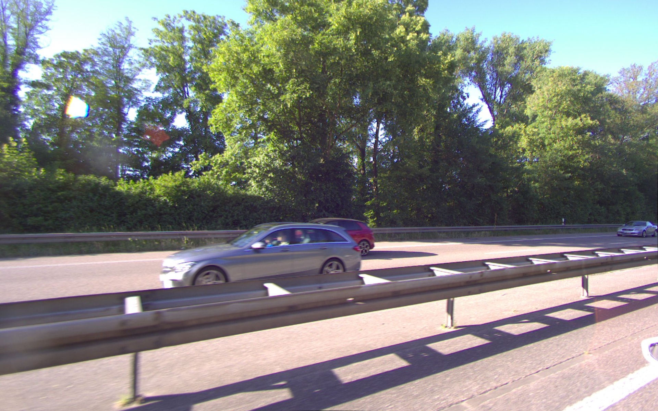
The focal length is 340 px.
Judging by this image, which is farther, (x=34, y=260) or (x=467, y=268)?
(x=34, y=260)

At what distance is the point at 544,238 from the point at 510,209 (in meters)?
10.8

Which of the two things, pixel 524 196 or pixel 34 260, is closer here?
pixel 34 260

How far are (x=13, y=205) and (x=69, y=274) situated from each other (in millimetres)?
8156

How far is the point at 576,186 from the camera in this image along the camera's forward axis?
3493 cm

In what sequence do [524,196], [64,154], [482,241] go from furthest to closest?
[524,196] → [64,154] → [482,241]

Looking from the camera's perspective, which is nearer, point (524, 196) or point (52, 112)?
point (524, 196)

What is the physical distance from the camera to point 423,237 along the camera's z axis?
20.7m

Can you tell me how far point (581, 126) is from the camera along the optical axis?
4008cm

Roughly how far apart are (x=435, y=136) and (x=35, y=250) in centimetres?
2349

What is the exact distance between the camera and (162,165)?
30.9 meters

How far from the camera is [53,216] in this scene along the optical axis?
47.3 ft

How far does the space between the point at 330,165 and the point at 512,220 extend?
1845cm

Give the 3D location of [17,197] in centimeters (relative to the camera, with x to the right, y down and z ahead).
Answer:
(-1299, -43, 1396)

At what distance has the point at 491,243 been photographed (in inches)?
700

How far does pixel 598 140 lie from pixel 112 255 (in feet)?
142

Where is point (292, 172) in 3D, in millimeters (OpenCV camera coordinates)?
(-2249, -1994, 19654)

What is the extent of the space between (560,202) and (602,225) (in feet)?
14.7

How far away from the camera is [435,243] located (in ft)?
57.2

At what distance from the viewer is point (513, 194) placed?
1193 inches

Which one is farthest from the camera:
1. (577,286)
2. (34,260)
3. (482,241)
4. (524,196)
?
(524,196)

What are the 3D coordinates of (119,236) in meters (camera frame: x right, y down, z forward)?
(-8.63, 1.12, 13.71)

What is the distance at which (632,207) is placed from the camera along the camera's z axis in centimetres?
4306
